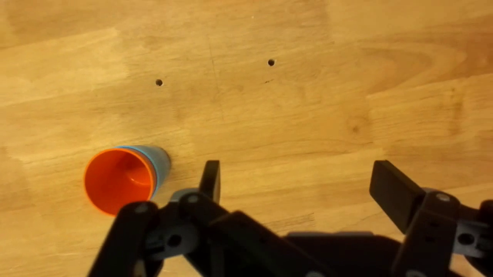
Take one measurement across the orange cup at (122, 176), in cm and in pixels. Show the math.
True span ~ 7.8 cm
Endpoints: (86, 193), (151, 163)
Span in the image = sqrt((151 - 86)**2 + (193 - 163)**2) = 72 px
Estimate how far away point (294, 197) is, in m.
0.412
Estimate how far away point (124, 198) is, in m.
0.351
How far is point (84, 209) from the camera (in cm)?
42.8
